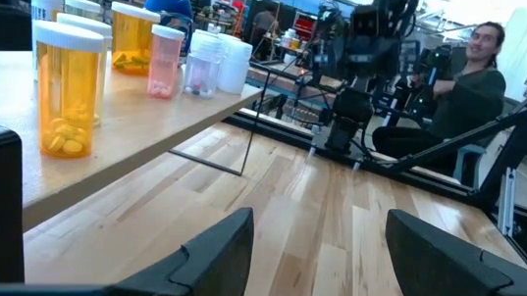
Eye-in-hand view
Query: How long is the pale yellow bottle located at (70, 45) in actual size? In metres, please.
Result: 0.064
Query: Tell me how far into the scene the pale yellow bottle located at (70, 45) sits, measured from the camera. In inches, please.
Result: 5.4
